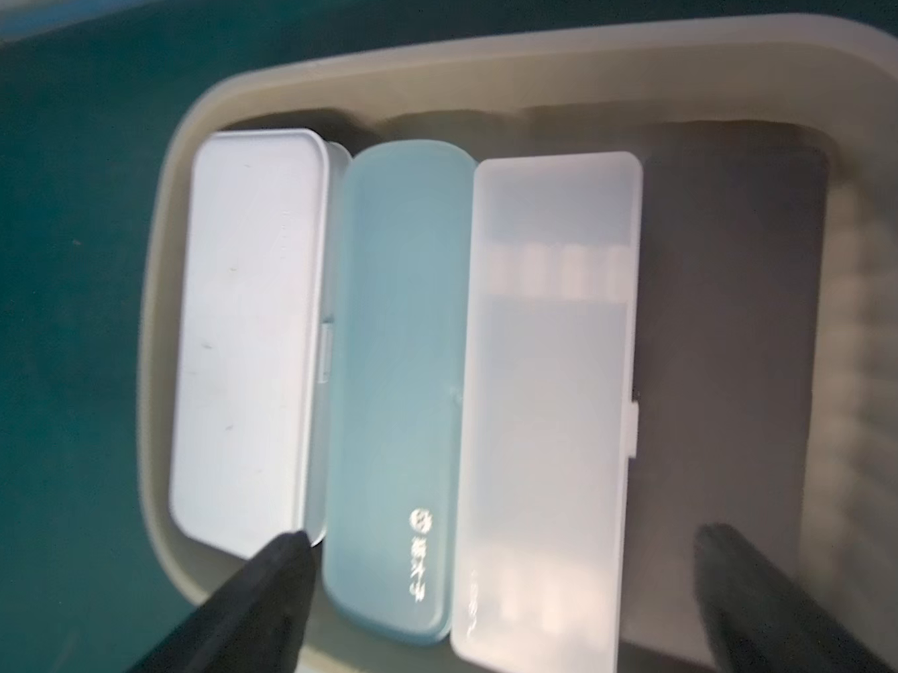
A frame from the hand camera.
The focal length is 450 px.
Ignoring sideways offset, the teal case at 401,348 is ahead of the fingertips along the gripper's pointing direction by 0.114 metres.
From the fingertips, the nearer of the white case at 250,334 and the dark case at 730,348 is the dark case.
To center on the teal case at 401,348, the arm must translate left.
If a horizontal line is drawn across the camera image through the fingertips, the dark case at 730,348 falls above it.
